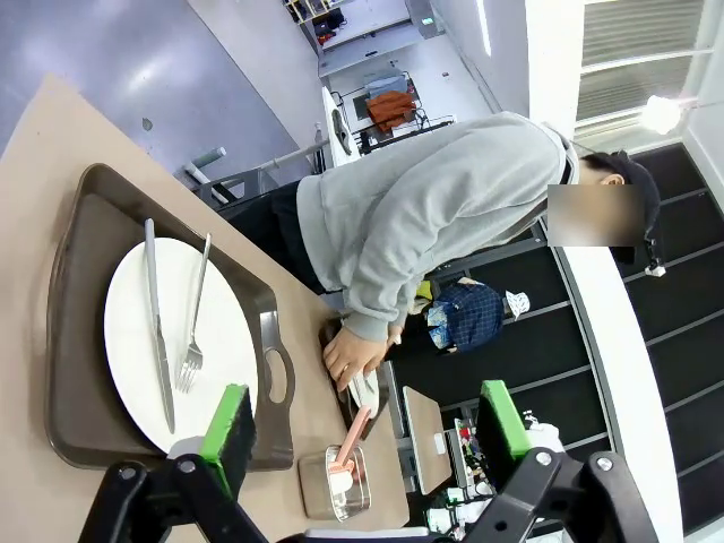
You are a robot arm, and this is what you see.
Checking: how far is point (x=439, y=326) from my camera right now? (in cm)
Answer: 326
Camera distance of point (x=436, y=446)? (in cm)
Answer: 241
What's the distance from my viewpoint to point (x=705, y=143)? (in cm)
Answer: 297
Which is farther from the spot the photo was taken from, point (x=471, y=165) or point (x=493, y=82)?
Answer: point (x=493, y=82)
